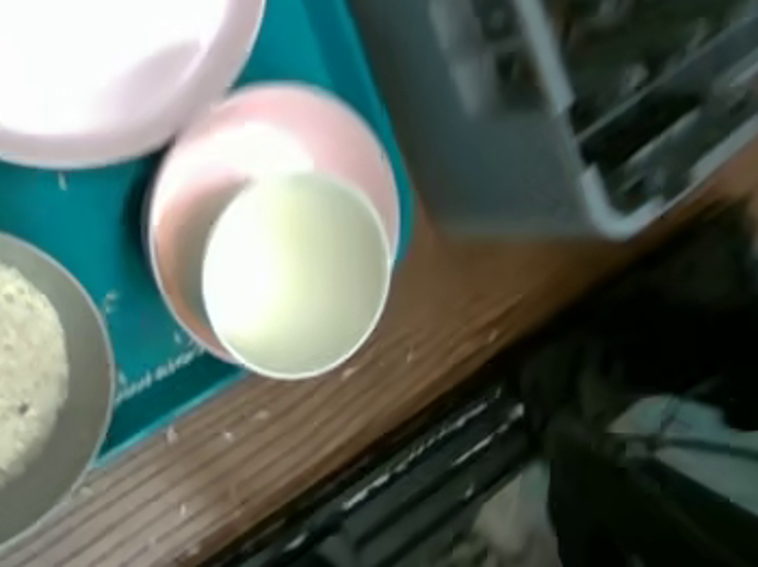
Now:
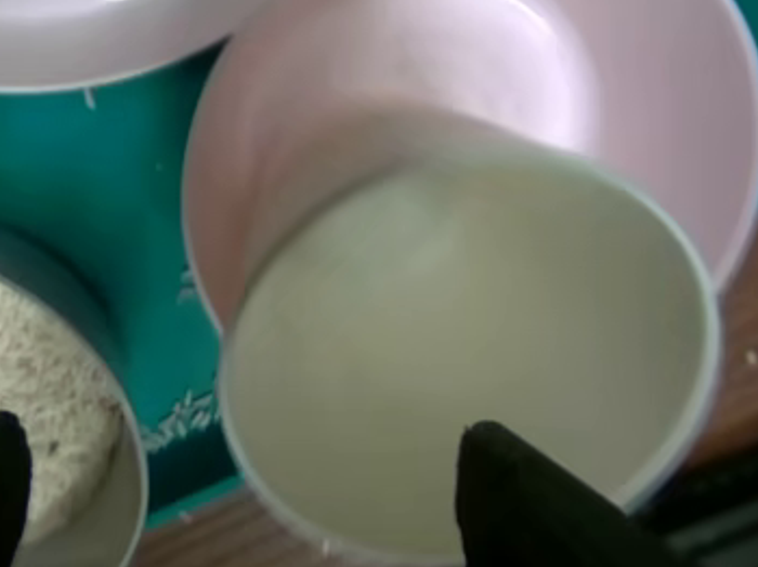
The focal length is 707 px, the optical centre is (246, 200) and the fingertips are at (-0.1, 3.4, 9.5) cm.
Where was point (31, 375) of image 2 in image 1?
[12, 357]
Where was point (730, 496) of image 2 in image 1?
[409, 445]
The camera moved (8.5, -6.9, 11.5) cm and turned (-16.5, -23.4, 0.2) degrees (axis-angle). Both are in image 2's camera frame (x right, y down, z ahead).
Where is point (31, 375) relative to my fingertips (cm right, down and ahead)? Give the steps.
Match in image 1: (12, 357)
Lens distortion: small
With the camera's turn undone = (12, 357) rotated by (16.5, 23.4, -0.2) degrees = (313, 146)
Shift in x = 313 − 31 = 282 px
Pixels from centre = 313 − 246 = 67 px
Depth = (focal length × move right − pixels from centre × move ahead) / shift = (707 × 8.5 − 67 × 11.5) / 282 = (6009.5 − 770.5) / 282 = 5239 / 282 = 18.6 cm
Right of the camera = (x − centre x) × depth / focal length = (31 − 246) × 18.6 / 707 = -5.7 cm
Down from the camera = (y − centre y) × depth / focal length = (375 − 200) × 18.6 / 707 = 4.6 cm
From the fingertips = (right, down, depth) − fingertips = (-5.7, 4.6, 18.6) − (-0.1, 3.4, 9.5) = (-5.6, 1.2, 9.1) cm
Between the fingers? no
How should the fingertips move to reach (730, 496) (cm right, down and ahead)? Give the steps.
Match in image 1: (409, 445)
Lens distortion: small
With the camera's turn undone = (409, 445) rotated by (16.5, 23.4, -0.2) degrees = (746, 255)
Shift in y = 255 − 496 = -241 px
Pixels from centre = 255 − 200 = 55 px
Depth = (focal length × move down − pixels from centre × move ahead) / shift = (707 × (-6.9) − 55 × 11.5) / (-241) = (-4878.3 − 632.5) / (-241) = -5510.8 / (-241) = 22.9 cm
Right of the camera ≈ 16.0 cm
Down from the camera ≈ 9.7 cm
From the fingertips = (right, down, depth) − fingertips = (16.0, 9.7, 22.9) − (-0.1, 3.4, 9.5) = (16.1, 6.3, 13.4) cm
Between the fingers? no
